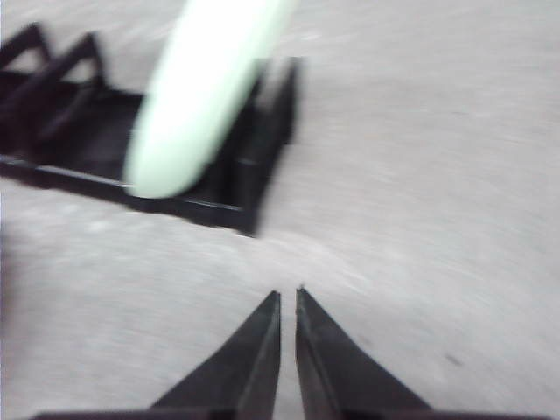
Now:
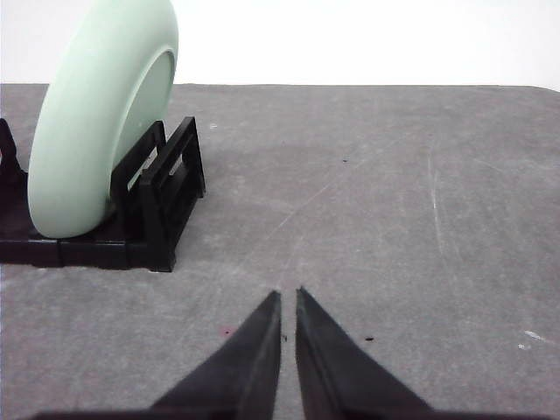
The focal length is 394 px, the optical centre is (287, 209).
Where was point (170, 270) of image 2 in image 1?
[255, 236]
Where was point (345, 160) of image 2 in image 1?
[458, 112]
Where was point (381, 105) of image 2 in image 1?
[517, 28]
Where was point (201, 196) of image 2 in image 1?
[289, 142]
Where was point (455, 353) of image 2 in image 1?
[541, 398]
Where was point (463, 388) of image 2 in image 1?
out of view
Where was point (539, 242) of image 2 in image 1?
out of view
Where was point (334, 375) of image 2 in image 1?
on the gripper
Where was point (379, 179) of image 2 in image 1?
[496, 148]
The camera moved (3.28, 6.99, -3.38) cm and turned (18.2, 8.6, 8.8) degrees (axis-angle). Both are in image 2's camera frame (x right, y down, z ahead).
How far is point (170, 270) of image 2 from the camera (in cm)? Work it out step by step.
In image 1: (255, 236)
Lens distortion: small
With the camera's turn undone = (255, 236) rotated by (-18.2, -8.6, -8.8) degrees = (204, 381)
Disparity in y = 381 - 270 = 111 px
Pixels from centre = 381 - 209 = 172 px
Depth = (focal length * move down - pixels from centre * move ahead) / disparity = (394 * 6.99 - 172 * (-3.38)) / 111 = (2754.06 - (-581.36)) / 111 = 3335.42 / 111 = 30.0 cm
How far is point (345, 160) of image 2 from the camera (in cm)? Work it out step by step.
In image 1: (458, 112)
Lens distortion: small
With the camera's turn undone = (458, 112) rotated by (-18.2, -8.6, -8.8) degrees = (381, 222)
Disparity in y = 222 - 160 = 62 px
Pixels from centre = 222 - 209 = 13 px
Depth = (focal length * move down - pixels from centre * move ahead) / disparity = (394 * 6.99 - 13 * (-3.38)) / 62 = (2754.06 - (-43.94)) / 62 = 2798 / 62 = 45.1 cm
